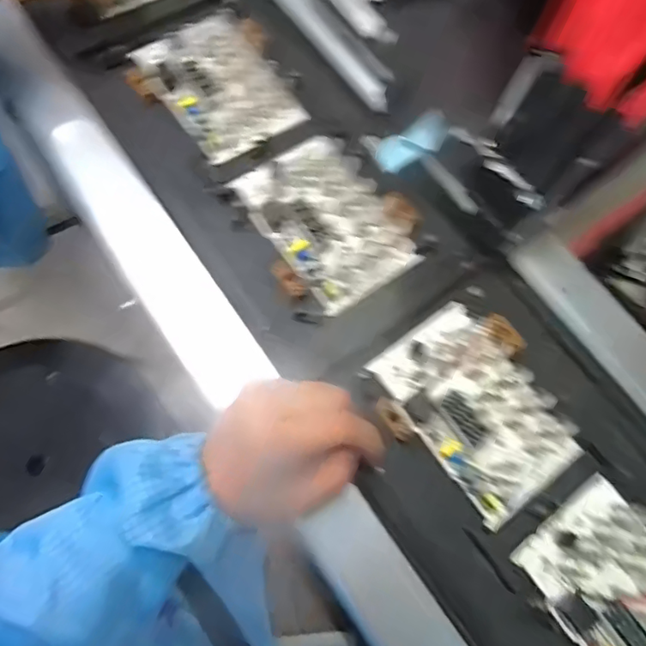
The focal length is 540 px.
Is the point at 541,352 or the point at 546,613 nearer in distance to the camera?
the point at 546,613

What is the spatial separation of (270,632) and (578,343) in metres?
0.36

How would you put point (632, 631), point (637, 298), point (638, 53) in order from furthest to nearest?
point (637, 298) > point (638, 53) > point (632, 631)

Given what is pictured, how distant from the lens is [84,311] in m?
1.19

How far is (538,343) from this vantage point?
421mm

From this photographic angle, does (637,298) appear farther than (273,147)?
Yes

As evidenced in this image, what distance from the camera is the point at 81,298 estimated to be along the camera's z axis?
1.18 meters

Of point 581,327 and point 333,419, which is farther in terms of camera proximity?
point 581,327

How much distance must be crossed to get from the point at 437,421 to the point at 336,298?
0.377 feet

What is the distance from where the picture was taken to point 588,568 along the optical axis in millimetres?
363

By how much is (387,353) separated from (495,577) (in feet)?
0.53

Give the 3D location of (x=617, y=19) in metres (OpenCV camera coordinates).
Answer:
(0.216, -0.223, 0.394)

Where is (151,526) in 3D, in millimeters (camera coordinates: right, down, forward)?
(-96, 113, 307)

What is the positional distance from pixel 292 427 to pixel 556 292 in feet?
0.82

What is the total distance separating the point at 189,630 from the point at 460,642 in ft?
0.84

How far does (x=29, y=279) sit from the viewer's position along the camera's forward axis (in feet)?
3.70

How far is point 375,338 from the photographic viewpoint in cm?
40.8

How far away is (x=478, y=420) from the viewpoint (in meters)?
0.39

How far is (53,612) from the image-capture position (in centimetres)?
32.2

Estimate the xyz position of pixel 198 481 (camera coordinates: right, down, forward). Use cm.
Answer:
(-7.4, 9.4, 32.5)

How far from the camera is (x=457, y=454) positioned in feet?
1.26

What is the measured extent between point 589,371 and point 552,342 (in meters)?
0.04

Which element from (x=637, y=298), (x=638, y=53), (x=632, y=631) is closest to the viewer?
(x=632, y=631)
